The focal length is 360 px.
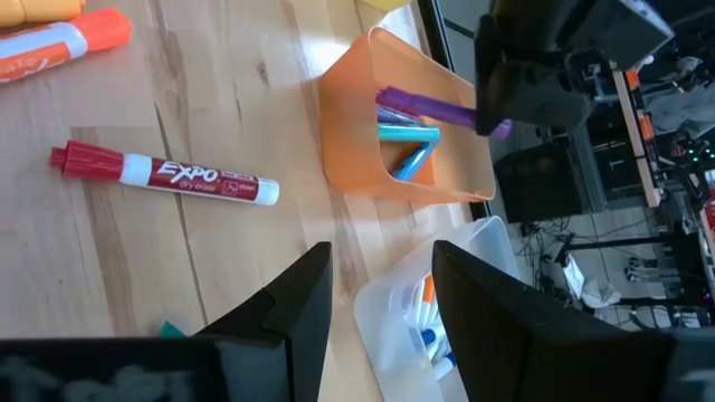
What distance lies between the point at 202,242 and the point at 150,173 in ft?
0.171

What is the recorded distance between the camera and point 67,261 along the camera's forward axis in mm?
172

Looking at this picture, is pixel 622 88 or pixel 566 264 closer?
pixel 622 88

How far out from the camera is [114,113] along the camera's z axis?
199 millimetres

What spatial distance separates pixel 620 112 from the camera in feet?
7.629

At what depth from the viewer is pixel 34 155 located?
0.561 feet

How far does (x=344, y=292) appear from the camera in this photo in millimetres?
294

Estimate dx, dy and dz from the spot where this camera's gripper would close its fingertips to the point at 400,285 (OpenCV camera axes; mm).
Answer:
(23, 47, 164)

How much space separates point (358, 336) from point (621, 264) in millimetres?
4104

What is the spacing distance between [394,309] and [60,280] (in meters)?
0.199

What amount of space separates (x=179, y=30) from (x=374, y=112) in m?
0.140

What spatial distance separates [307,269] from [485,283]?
4.1 centimetres

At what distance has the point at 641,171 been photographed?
7.212 feet

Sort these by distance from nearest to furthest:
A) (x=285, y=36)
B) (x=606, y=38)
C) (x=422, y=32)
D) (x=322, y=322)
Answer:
1. (x=322, y=322)
2. (x=606, y=38)
3. (x=285, y=36)
4. (x=422, y=32)

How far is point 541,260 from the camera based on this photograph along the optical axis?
2.762 meters

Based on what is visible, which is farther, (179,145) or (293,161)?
(293,161)

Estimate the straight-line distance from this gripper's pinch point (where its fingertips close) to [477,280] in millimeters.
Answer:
33

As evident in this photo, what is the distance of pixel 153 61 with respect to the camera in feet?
0.723

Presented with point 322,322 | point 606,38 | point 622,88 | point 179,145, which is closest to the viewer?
point 322,322

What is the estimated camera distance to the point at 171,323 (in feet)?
0.652

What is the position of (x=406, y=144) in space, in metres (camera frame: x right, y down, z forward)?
(0.054, -0.057, 0.388)

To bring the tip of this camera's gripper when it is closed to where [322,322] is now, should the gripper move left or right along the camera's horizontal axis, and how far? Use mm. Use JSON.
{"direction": "left", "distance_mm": 19}

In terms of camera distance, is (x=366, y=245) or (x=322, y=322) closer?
(x=322, y=322)

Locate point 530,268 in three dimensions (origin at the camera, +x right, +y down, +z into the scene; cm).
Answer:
(125.4, 50.7, 259.6)

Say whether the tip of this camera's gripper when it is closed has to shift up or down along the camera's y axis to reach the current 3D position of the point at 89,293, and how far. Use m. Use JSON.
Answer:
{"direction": "down", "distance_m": 0.028}

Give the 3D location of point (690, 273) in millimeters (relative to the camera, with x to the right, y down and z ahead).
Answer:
(2260, 506, 2419)
